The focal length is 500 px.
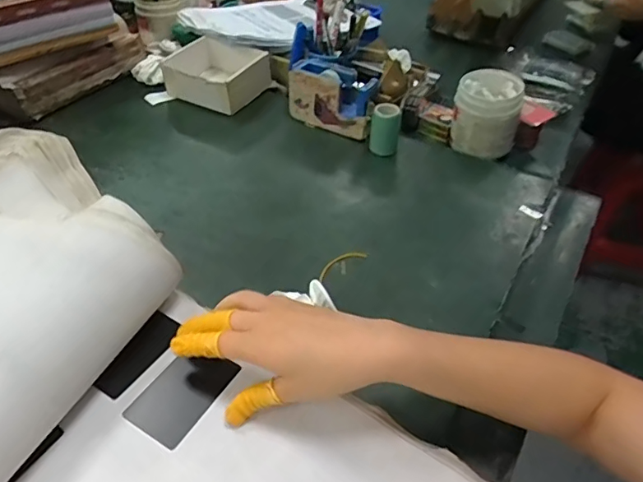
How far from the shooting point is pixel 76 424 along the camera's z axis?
15.20 inches

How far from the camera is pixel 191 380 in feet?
1.380

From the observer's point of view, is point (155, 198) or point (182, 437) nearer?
point (182, 437)

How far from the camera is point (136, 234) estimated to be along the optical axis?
429 millimetres

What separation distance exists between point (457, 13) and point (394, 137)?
450mm

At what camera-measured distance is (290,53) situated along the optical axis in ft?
2.727

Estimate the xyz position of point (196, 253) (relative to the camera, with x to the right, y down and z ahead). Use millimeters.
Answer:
(-148, 15, 591)

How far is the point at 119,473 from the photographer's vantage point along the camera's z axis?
35.9 cm

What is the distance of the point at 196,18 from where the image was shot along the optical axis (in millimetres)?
886

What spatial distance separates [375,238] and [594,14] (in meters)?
0.814

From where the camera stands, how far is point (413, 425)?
1.413ft

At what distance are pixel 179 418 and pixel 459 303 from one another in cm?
30.1

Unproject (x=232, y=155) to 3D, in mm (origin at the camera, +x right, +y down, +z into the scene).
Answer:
(-127, -121, 712)

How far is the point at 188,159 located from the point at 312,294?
320 millimetres

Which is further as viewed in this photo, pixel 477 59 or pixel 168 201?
pixel 477 59

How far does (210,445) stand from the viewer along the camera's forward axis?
1.239ft

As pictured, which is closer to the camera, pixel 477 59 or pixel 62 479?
pixel 62 479

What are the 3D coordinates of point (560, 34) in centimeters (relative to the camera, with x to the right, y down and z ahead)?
(47.2, -40.7, 99.2)

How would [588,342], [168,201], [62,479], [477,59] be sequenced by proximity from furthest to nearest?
[588,342] → [477,59] → [168,201] → [62,479]

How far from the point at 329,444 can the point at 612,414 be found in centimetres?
20.3

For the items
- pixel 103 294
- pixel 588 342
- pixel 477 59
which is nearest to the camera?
pixel 103 294

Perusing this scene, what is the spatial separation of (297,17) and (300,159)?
34.1 cm

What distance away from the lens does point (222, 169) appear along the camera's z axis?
0.683m
